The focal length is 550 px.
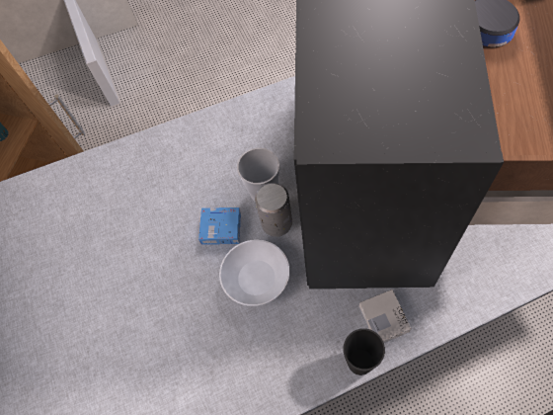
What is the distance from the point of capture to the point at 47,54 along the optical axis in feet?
7.873

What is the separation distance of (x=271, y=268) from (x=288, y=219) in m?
0.105

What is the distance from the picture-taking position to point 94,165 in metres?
1.273

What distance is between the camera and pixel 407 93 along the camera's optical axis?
2.297 feet

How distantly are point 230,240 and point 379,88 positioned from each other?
1.769 ft

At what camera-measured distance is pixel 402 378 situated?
168.8 centimetres

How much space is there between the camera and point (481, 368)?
1678 mm

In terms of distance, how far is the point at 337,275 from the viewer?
1.022 meters

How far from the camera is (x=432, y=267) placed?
3.198 ft

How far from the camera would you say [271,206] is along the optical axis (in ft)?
3.457

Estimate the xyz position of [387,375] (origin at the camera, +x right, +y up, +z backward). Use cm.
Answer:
(35.1, -53.3, -169.6)

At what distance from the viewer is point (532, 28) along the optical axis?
88.1cm

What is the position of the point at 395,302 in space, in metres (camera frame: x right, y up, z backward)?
(0.231, -0.186, -1.044)

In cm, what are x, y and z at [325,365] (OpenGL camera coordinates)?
(9.3, -29.9, -103.0)

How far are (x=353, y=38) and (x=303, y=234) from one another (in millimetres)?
302
